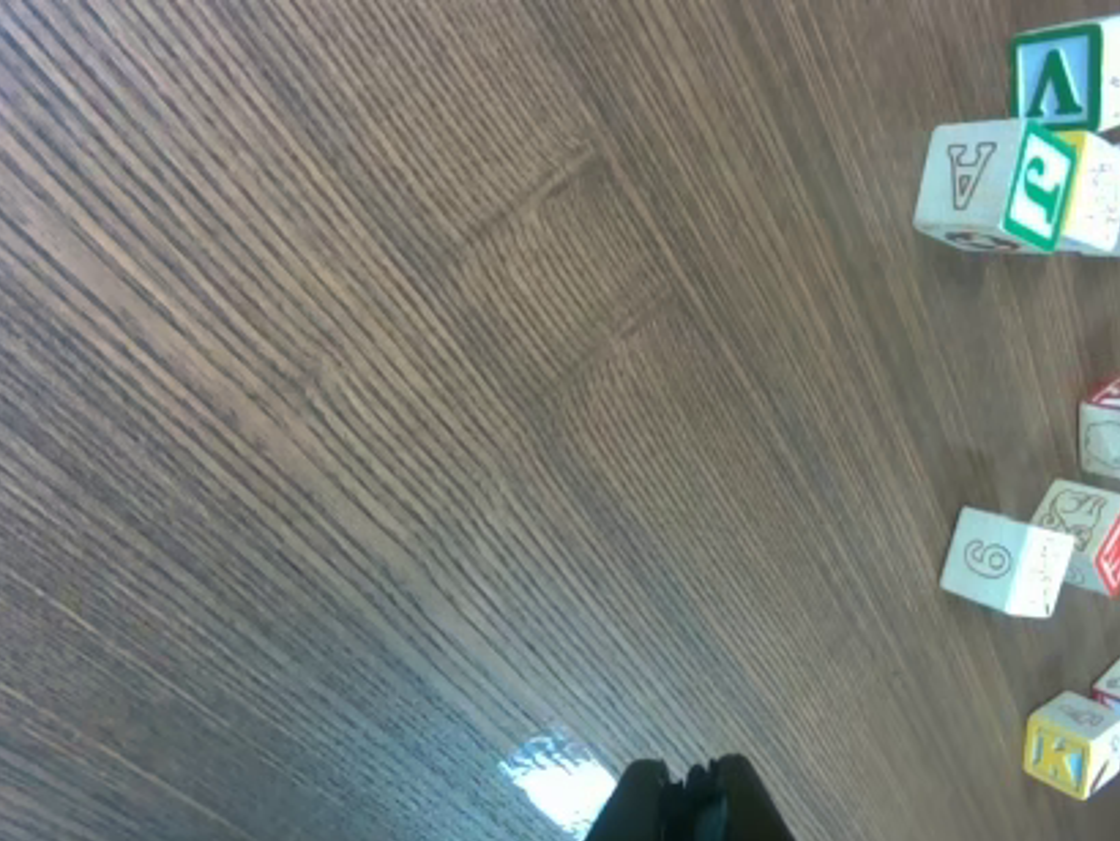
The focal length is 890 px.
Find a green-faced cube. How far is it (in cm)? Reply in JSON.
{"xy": [1085, 58], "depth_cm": 25.3}
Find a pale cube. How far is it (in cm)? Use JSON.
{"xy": [1072, 752], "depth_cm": 37.0}
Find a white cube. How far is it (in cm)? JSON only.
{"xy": [1006, 563], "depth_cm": 29.3}
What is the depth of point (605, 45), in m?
0.186
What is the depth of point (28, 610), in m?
0.145
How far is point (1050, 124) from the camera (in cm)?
26.5
